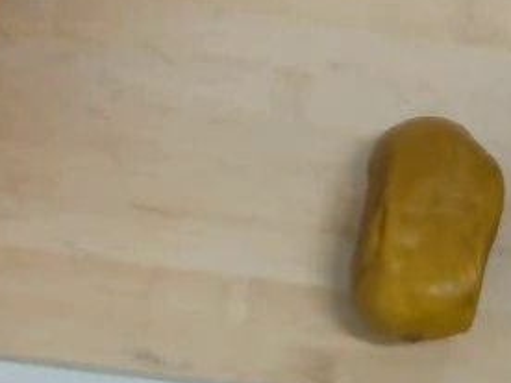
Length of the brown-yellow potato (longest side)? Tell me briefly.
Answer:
I'd say 9.0 cm.
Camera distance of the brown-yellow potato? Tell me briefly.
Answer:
Estimated at 43.7 cm.
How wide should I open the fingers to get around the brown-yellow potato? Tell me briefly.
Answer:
Looks like 5.1 cm.
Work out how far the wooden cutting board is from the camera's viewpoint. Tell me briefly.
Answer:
Approximately 47.4 cm.
